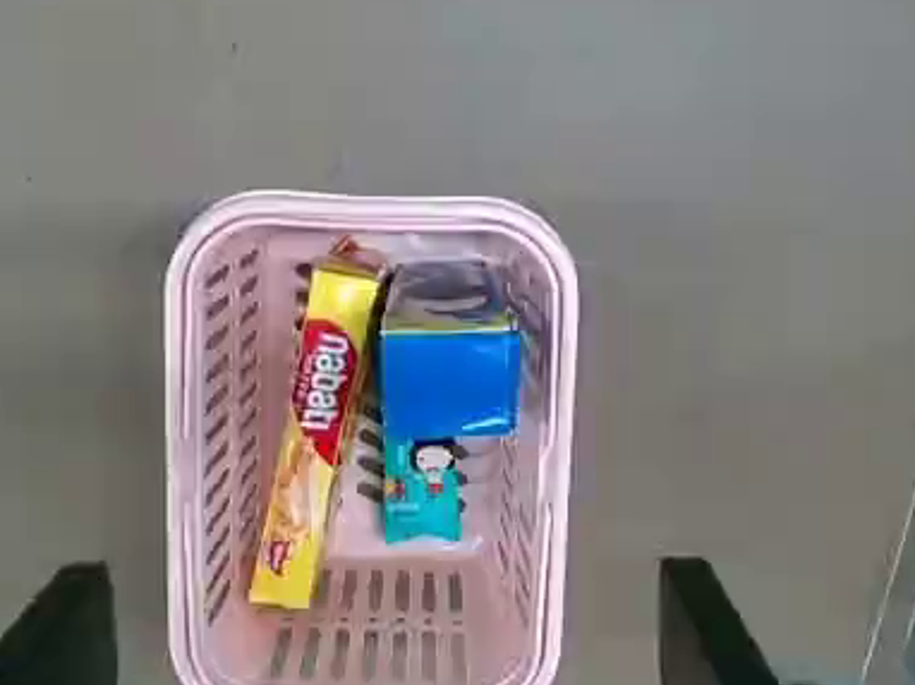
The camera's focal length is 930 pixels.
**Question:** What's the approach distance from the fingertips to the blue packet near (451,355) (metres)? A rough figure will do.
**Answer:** 0.27

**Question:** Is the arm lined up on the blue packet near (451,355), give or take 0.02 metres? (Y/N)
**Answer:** N.

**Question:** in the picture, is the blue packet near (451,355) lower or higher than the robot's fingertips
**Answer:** Higher.

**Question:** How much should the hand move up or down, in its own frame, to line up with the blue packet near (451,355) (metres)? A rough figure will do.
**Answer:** down by 0.03

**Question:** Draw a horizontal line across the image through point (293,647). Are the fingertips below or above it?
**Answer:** Above.

